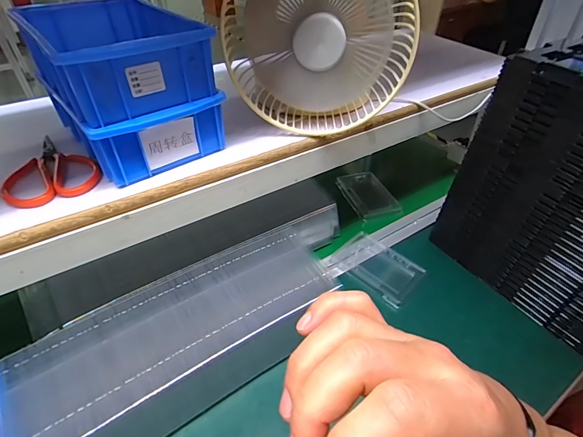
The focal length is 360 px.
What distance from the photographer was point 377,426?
0.112 m

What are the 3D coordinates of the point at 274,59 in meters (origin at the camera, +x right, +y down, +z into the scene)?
(-0.018, -0.181, 0.408)

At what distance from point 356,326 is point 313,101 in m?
0.352

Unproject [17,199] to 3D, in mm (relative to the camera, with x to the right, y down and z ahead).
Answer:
(-244, -17, 331)

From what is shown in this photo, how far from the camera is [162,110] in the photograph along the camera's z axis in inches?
13.17

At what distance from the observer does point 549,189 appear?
0.416 m

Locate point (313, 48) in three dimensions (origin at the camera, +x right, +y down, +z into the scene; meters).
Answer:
(0.024, -0.176, 0.368)

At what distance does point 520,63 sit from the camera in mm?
399

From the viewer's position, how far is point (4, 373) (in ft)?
1.178

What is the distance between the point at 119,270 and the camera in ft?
1.496

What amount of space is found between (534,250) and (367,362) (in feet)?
1.437

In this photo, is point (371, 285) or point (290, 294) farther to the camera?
point (371, 285)

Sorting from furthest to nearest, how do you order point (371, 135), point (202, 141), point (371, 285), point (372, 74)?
1. point (371, 285)
2. point (371, 135)
3. point (372, 74)
4. point (202, 141)

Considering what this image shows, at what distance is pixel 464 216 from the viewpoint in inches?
21.11

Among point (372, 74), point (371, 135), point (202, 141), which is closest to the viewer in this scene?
point (202, 141)

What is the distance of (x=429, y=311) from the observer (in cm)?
50.5

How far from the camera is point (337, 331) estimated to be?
5.86 inches

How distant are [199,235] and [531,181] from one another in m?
0.442

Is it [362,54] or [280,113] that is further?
[280,113]

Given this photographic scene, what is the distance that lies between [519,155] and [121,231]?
0.469 metres

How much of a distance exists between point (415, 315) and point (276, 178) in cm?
27.9

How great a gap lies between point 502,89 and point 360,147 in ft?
0.614
